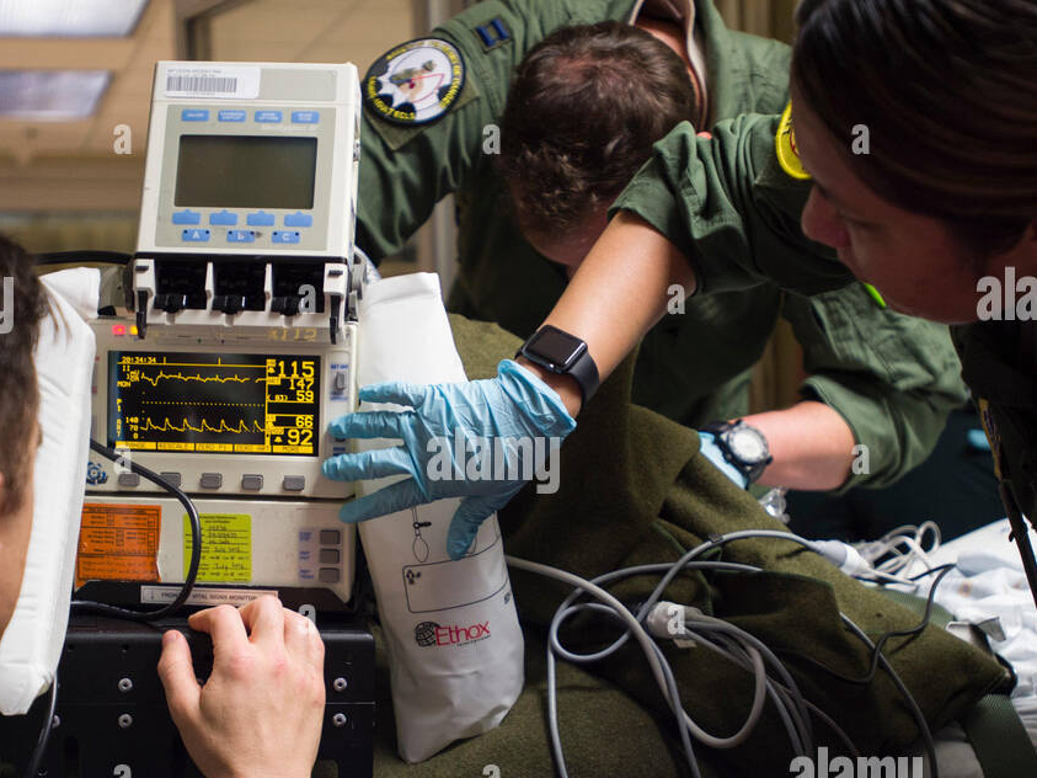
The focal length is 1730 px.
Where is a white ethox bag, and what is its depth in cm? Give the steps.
Position in the image: (417, 563)
Edge pixels: (397, 280), (455, 740)
Apparent size = √((455 − 397)² + (740 − 280)²) = 464 px
True size ≈ 36.0 cm
Depth = focal length × true size ÷ apparent size = 1730 × 36.0 ÷ 464 = 134.2 cm
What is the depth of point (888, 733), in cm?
134.8
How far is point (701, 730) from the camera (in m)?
1.338
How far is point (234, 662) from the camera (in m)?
1.222
